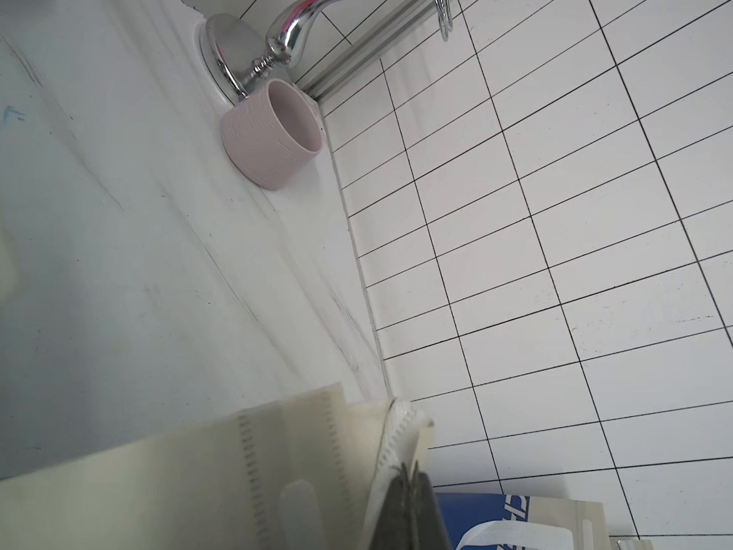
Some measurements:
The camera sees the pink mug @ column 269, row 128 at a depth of 39.3 centimetres.
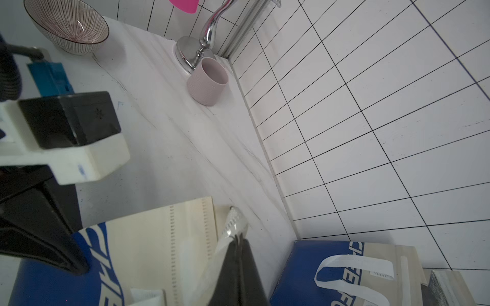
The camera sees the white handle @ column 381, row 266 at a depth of 32.1 centimetres.
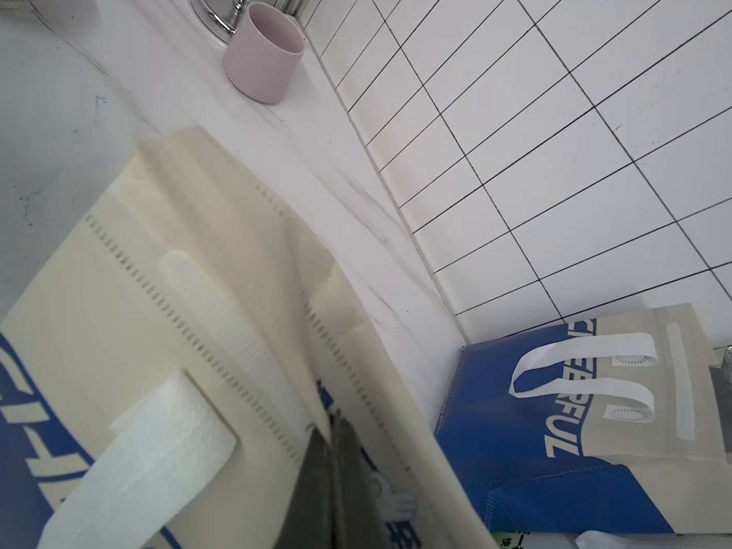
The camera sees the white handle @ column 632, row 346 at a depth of 34.3 centimetres.
